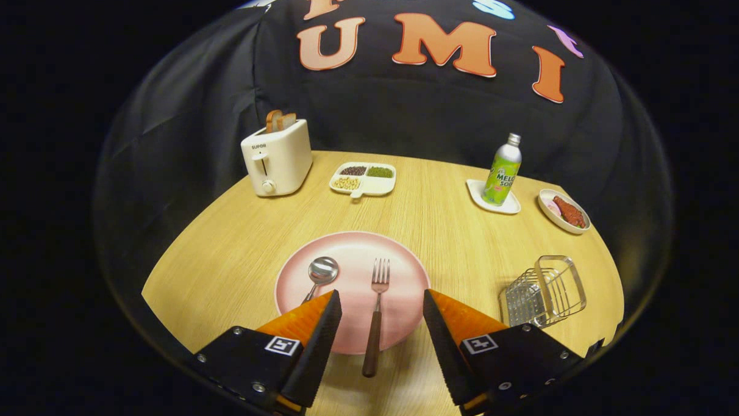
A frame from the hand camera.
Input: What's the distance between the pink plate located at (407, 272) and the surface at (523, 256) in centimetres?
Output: About 23.0cm
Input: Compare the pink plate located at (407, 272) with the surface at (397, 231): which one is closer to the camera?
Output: The pink plate located at (407, 272)
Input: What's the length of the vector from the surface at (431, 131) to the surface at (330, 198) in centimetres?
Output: About 47.5cm
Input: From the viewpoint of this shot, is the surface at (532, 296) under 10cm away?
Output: No
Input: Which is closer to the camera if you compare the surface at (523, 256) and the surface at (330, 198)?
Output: The surface at (523, 256)
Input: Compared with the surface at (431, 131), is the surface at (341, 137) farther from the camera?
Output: Yes
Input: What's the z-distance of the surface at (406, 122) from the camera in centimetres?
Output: About 66.2cm
